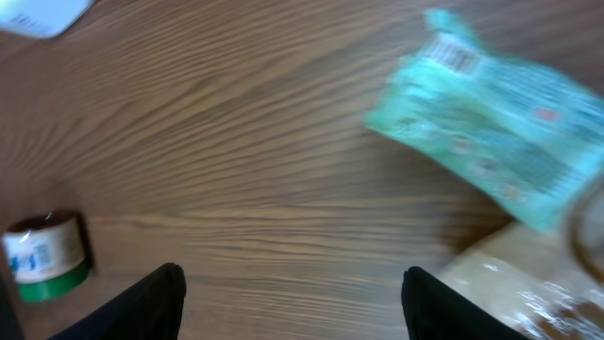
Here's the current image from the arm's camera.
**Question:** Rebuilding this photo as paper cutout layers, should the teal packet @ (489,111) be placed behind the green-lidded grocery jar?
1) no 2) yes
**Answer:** 1

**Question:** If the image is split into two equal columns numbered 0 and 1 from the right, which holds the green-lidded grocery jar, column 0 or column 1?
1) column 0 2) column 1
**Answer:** 2

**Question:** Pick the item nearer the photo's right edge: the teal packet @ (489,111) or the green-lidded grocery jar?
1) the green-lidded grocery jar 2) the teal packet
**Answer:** 2

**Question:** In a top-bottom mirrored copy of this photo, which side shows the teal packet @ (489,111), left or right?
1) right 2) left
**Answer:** 1

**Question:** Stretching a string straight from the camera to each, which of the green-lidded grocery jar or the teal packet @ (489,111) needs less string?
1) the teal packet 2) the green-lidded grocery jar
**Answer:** 1

